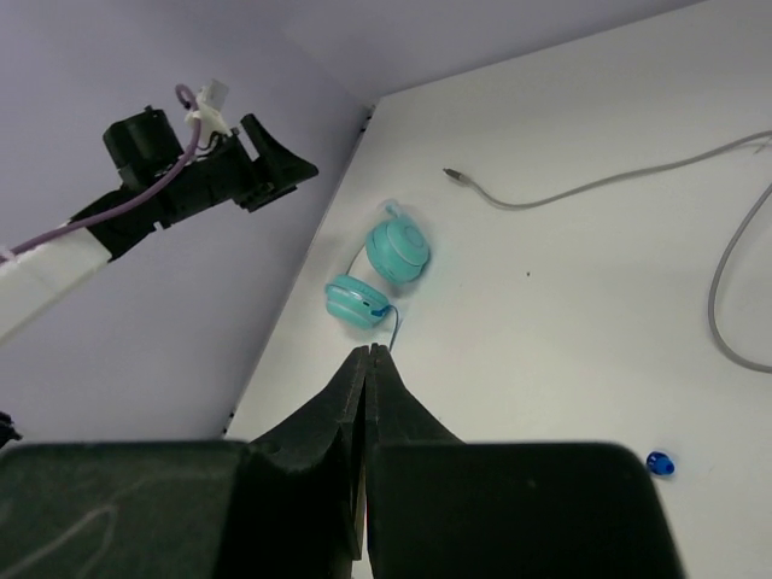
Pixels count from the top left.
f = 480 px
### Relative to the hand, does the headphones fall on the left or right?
right

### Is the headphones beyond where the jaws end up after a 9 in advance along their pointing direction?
Yes

